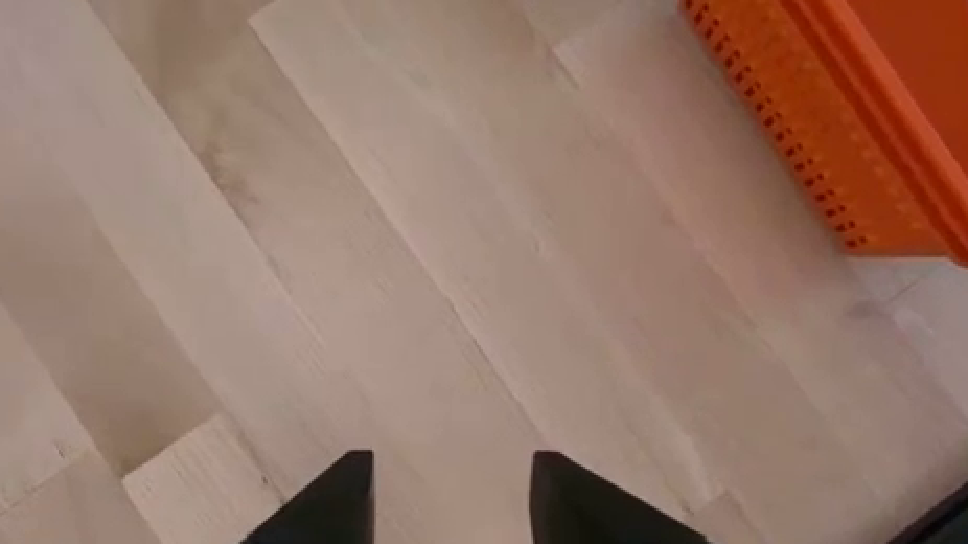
The planar move that aligns the end effector with the orange basket near (895, 99) is 13.8 centimeters to the right and 6.2 centimeters up.
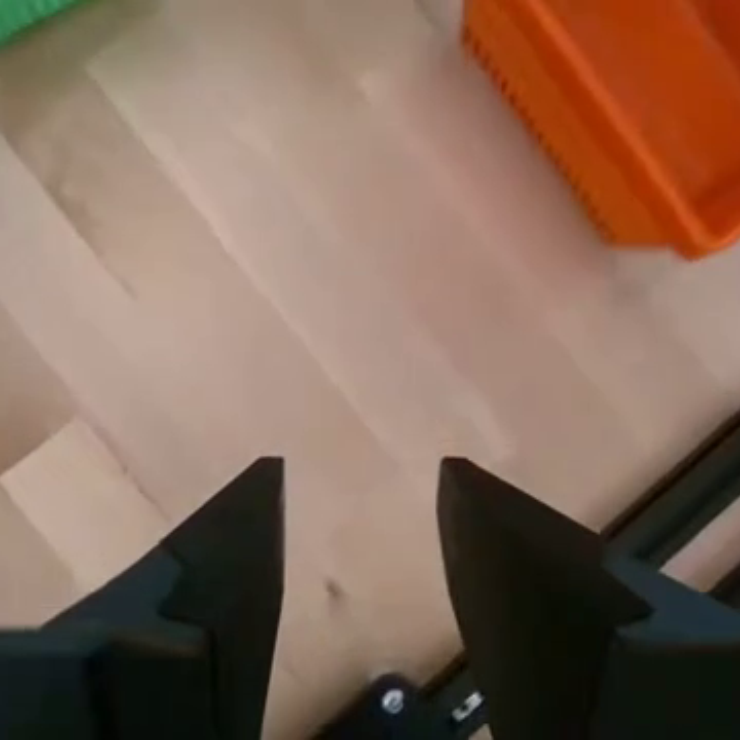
The planar move that aligns the end effector with the orange basket near (695, 103) is 17.4 centimeters to the right and 6.5 centimeters up.
